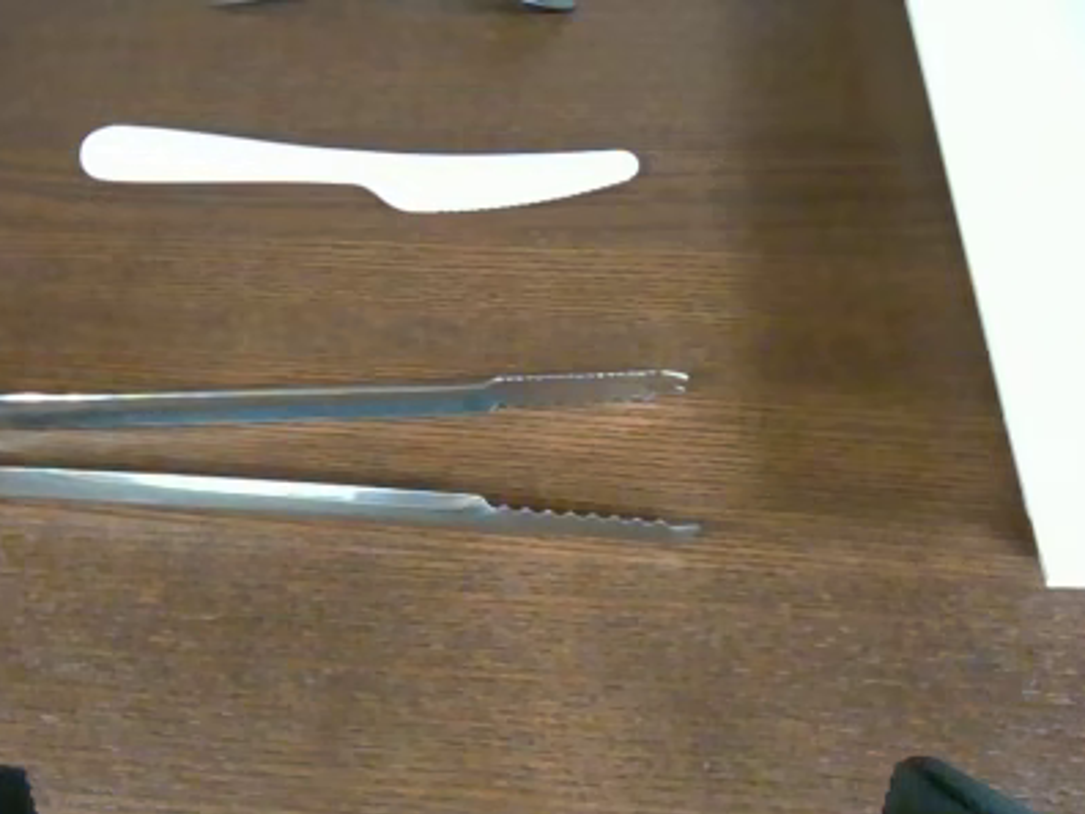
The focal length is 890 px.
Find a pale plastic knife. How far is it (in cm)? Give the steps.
Pixel: (423, 182)
Opposite edges: (80, 158), (605, 186)
Size in pixels = √((605 − 80)² + (186 − 158)²) = 526 px
True size ≈ 17.0 cm
Distance from the camera = focal length × true size / size in pixels = 890 × 17.0 / 526 = 28.8 cm
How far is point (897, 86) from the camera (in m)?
0.27
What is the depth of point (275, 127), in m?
0.28
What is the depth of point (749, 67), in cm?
27.5
